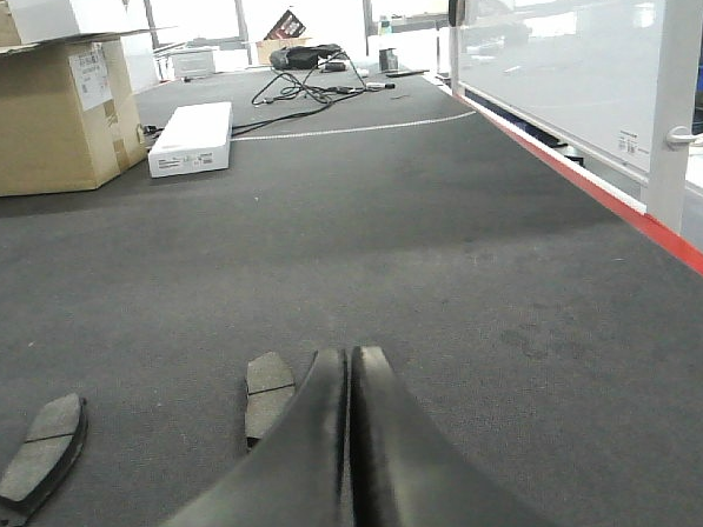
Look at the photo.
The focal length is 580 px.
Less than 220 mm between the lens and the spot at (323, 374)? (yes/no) yes
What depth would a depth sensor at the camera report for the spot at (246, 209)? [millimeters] About 846 mm from the camera.
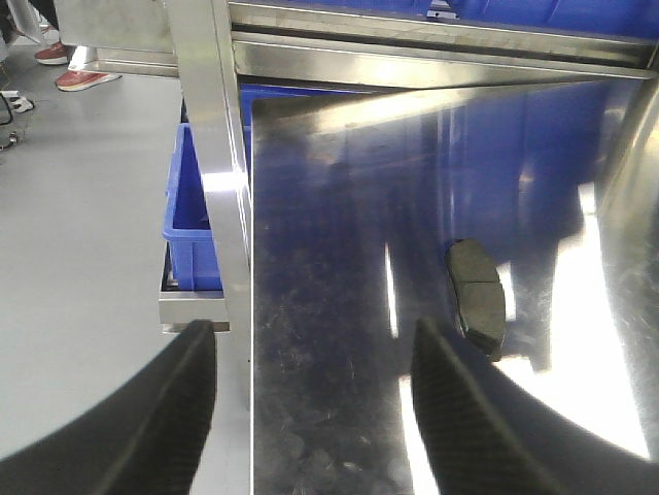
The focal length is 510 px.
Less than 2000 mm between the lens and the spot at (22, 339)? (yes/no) yes
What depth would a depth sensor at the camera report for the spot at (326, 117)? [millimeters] About 587 mm from the camera.
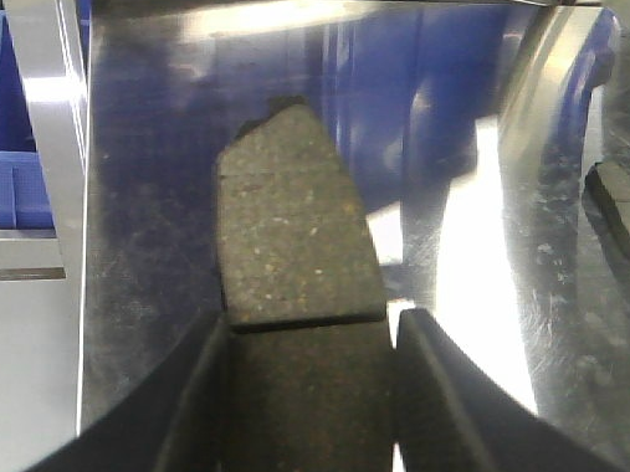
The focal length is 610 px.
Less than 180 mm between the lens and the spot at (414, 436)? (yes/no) yes
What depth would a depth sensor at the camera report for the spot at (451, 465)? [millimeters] About 81 mm from the camera.
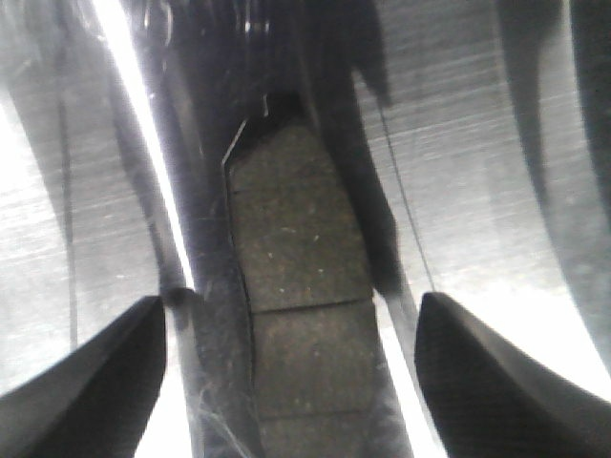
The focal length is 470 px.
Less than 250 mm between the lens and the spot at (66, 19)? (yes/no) yes
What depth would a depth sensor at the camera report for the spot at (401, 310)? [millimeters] About 142 mm from the camera.
